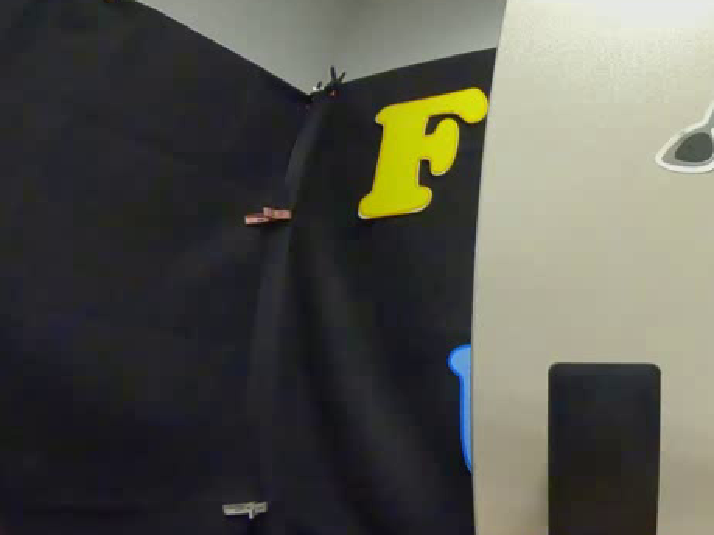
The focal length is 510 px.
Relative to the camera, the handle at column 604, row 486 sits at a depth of 10.7 centimeters.
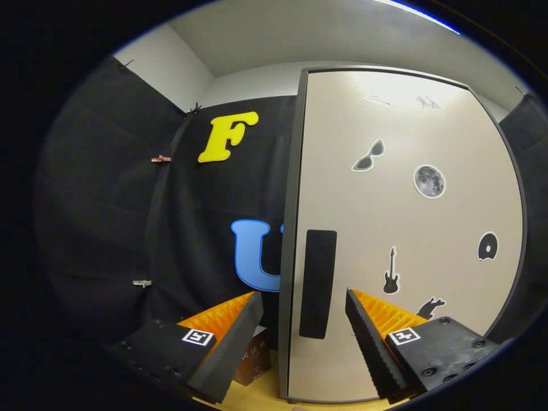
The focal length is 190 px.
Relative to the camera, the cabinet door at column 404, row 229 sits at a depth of 16.4 centimeters.
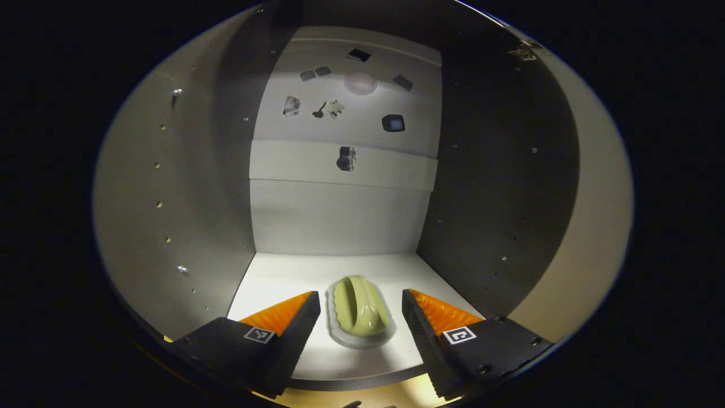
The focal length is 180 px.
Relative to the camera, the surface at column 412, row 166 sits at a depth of 34.4 centimeters.
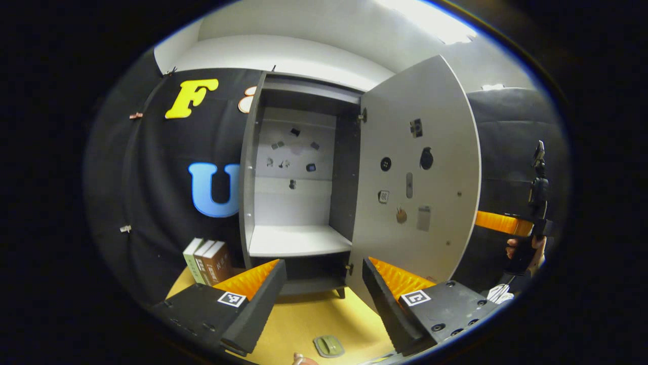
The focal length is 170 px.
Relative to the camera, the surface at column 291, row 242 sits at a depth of 52.2 centimeters.
